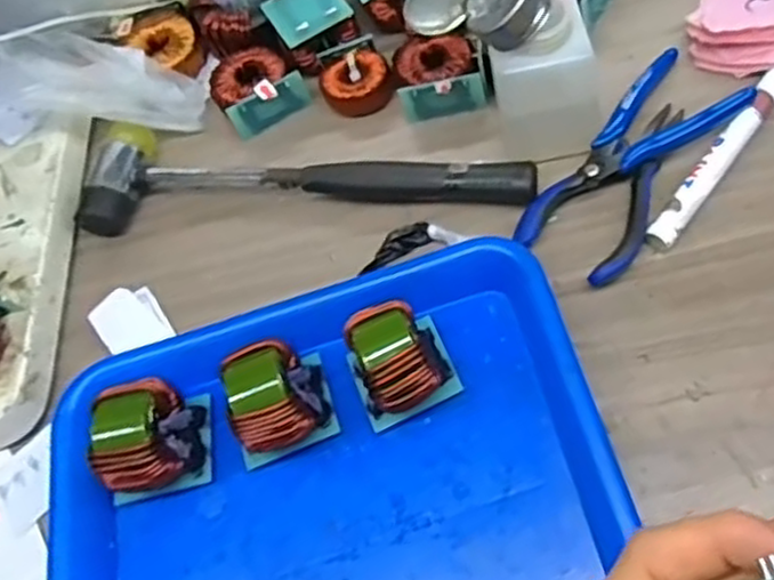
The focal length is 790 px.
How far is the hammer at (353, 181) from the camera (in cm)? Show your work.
Edge pixels: (83, 181), (536, 181)
Physical size across the line of sight ≈ 26.6 cm
Size in pixels = 536 − 83 = 453 px
Depth = focal length × physical size / size in pixels = 790 × 26.6 / 453 = 46.4 cm
